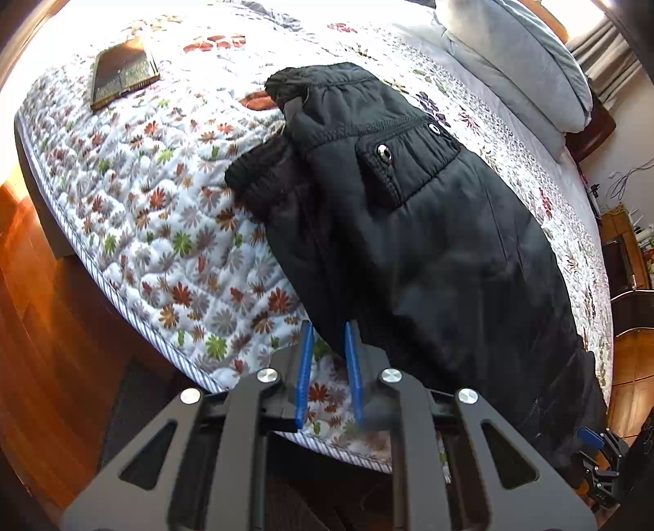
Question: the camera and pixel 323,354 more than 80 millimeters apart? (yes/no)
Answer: Yes

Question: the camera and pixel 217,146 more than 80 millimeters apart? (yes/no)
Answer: Yes

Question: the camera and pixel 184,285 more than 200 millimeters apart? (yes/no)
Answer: No

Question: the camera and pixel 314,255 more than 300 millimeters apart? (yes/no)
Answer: No

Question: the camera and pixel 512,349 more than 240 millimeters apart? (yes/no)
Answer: No

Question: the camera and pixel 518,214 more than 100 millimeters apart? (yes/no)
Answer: Yes

